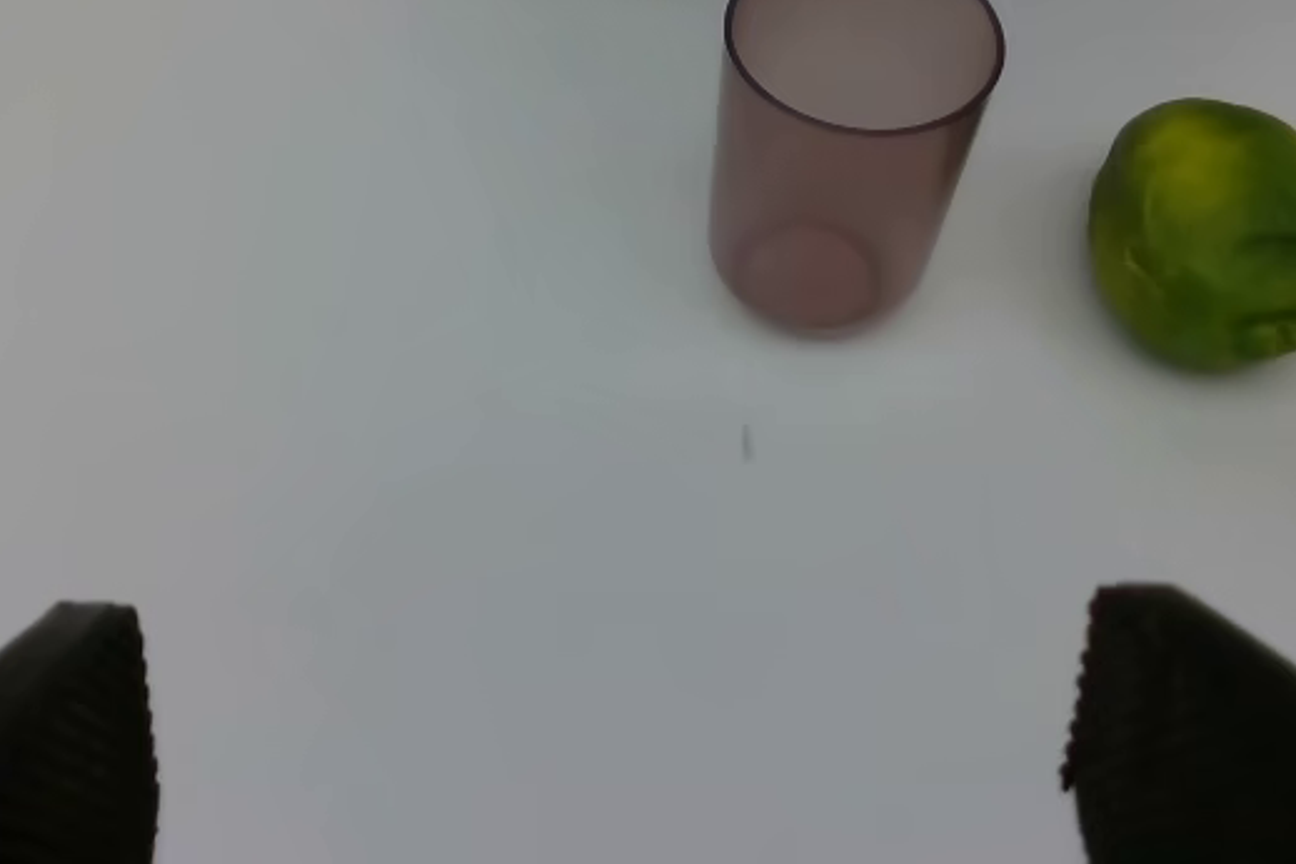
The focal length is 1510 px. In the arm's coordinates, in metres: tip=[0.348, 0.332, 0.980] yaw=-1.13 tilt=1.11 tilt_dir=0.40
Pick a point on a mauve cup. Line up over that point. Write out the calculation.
Mauve cup: at (865, 53)
Going straight down, the gripper lands: below the picture
Offset right in the picture ≈ 0.087 m
Offset up in the picture ≈ 0.241 m
Picture right, in the arm's axes = (cos(yaw), sin(yaw)) = (cos(-1.13), sin(-1.13)) = (0.427, -0.904)
Picture up, in the arm's axes = (-sin(yaw), cos(yaw)) = (0.904, 0.427)
Move = offset right * picture right + offset up * picture up = 0.087 * (0.427, -0.904) + 0.241 * (0.904, 0.427) = (0.255, 0.024) m
Target = tip + move = (0.348, 0.332) + (0.255, 0.024) = (0.603, 0.356) m
Length of the move = sqrt(0.255^2 + 0.024^2) = 0.256 m
Lined up already (within 0.02 m)? 0.256 >= 0.02, so no
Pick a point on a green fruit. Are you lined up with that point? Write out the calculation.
Green fruit: at (1219, 233)
Going straight down, the gripper lands: below the picture
Offset right in the picture ≈ 0.182 m
Offset up in the picture ≈ 0.207 m
Picture right, in the arm's axes = (cos(yaw), sin(yaw)) = (cos(-1.13), sin(-1.13)) = (0.427, -0.904)
Picture up, in the arm's axes = (-sin(yaw), cos(yaw)) = (0.904, 0.427)
Move = offset right * picture right + offset up * picture up = 0.182 * (0.427, -0.904) + 0.207 * (0.904, 0.427) = (0.265, -0.076) m
Target = tip + move = (0.348, 0.332) + (0.265, -0.076) = (0.613, 0.256) m
Length of the move = sqrt(0.265^2 + (-0.076)^2) = 0.276 m
Lined up (within 0.02 m)? 0.276 >= 0.02, so no
